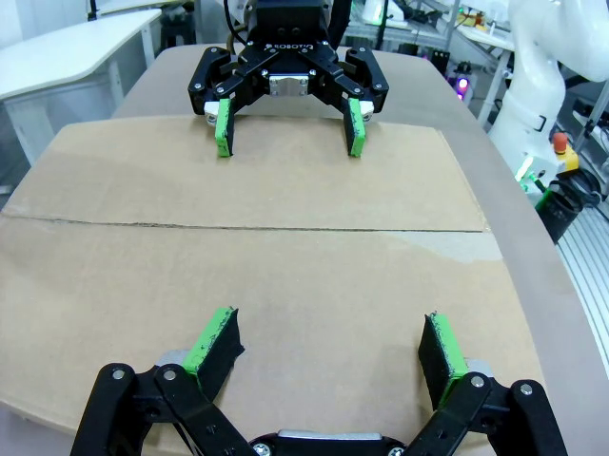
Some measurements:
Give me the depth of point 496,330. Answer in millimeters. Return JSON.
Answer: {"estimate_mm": 155}
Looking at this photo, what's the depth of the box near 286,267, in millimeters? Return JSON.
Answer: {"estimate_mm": 176}
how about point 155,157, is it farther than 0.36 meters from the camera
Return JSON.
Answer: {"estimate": false}
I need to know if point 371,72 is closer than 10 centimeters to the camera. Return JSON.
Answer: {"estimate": false}
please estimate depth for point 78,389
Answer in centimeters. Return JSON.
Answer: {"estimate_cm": 11.8}
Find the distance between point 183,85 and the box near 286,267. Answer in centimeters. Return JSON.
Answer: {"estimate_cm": 48.6}
